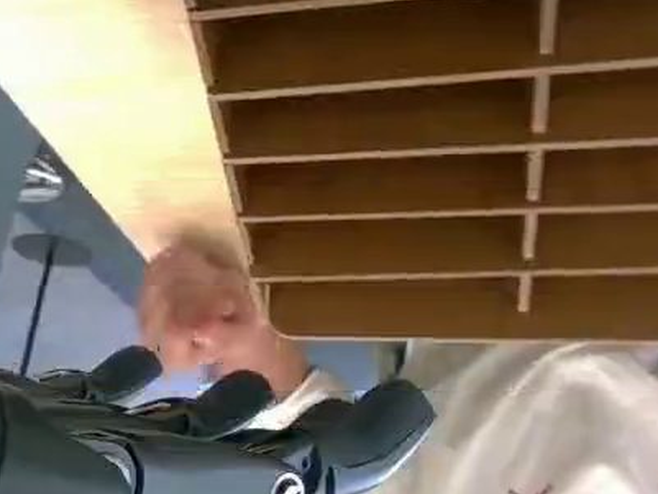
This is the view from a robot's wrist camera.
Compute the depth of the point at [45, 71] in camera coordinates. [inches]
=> 13.7 in
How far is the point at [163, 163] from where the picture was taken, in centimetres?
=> 43.2 cm
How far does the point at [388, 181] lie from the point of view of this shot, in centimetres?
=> 25.0 cm
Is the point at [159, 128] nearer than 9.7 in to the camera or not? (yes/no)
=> no
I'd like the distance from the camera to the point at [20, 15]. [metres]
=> 0.309 m
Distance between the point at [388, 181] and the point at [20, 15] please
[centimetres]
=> 19.2 cm
